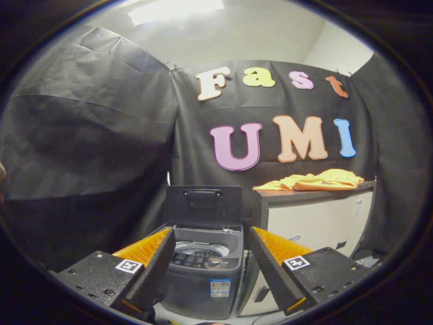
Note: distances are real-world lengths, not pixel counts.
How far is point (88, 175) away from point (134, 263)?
0.511 m

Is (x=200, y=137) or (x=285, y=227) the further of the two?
(x=200, y=137)

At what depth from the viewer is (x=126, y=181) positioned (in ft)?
1.817

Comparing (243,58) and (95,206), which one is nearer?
(95,206)

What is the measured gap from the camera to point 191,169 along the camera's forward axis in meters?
0.893

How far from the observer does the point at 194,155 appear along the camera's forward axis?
35.42 inches

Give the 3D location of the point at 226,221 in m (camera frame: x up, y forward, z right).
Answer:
(-0.310, 0.625, 0.045)

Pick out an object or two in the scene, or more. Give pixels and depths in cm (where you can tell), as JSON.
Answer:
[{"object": "cabinet", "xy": [319, 216], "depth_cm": 26.9}, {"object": "clothes", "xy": [315, 181]}, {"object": "washing machine", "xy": [203, 271], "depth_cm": 31.6}]

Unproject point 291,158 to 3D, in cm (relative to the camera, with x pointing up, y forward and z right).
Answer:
(3.1, 76.7, 42.4)

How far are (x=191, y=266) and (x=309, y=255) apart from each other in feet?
1.375

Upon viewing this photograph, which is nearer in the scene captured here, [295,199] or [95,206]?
[295,199]

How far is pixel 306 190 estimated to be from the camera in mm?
299

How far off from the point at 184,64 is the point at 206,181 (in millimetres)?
1112

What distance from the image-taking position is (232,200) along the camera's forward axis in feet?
2.025

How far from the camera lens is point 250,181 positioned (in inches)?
32.97

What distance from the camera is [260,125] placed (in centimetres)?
80.8

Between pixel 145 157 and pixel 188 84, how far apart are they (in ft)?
2.259

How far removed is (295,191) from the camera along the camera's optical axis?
1.076ft
